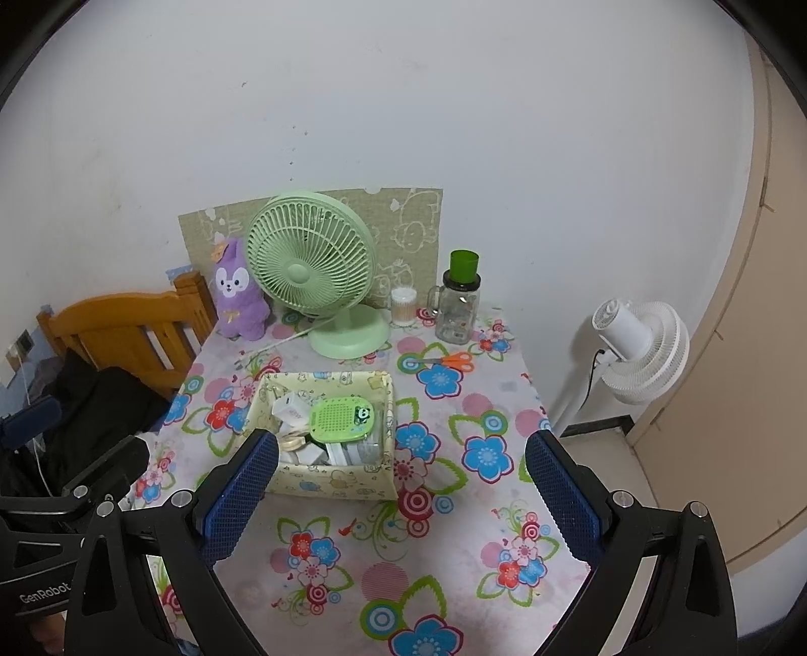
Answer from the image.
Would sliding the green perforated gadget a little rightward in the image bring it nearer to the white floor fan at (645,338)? yes
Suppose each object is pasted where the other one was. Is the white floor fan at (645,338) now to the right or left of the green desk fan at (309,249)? left
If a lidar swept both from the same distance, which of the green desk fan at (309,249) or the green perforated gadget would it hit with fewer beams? the green perforated gadget
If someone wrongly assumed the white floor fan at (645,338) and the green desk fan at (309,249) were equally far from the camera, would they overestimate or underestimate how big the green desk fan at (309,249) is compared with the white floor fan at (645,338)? overestimate
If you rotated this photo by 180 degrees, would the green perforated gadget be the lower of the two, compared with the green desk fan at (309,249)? no
